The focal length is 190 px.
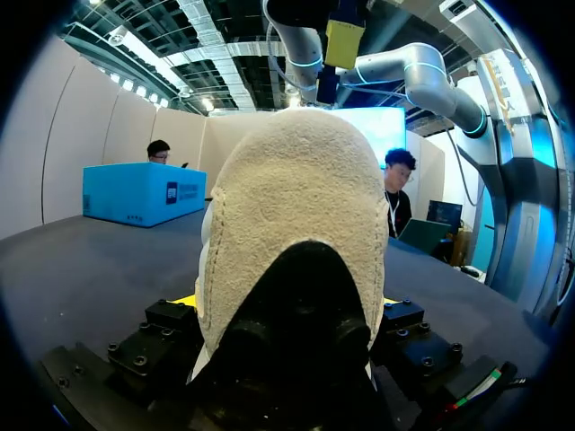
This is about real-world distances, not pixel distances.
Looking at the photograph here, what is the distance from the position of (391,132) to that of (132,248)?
1.961 meters

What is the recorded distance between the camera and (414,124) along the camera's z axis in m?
3.446

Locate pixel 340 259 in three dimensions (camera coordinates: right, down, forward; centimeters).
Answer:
(1.8, 1.3, 6.0)

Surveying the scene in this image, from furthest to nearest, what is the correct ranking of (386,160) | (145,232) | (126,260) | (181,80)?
(181,80) > (386,160) > (145,232) > (126,260)

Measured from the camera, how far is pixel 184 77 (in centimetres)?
365.8

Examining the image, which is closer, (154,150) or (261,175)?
(261,175)

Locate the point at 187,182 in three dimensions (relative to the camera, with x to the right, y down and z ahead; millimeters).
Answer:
(-297, -111, 510)

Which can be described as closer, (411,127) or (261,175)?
(261,175)

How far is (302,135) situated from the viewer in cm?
7.0

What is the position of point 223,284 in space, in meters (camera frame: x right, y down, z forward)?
(-0.022, 0.023, 0.062)

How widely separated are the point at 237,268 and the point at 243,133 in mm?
2595

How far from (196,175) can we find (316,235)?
2.011 feet

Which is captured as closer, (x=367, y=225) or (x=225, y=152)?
(x=367, y=225)

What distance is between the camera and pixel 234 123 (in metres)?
2.304

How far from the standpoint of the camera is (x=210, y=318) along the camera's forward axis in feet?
0.199

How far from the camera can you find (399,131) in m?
1.416

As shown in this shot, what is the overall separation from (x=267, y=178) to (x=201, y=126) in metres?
2.880

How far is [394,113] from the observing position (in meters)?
1.411

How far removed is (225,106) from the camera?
490.3 cm

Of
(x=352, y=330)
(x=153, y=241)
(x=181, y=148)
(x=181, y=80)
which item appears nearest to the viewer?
(x=352, y=330)

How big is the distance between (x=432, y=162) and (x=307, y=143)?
306.1 cm

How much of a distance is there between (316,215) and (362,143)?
0.041m

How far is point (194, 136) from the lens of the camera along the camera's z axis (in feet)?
7.429
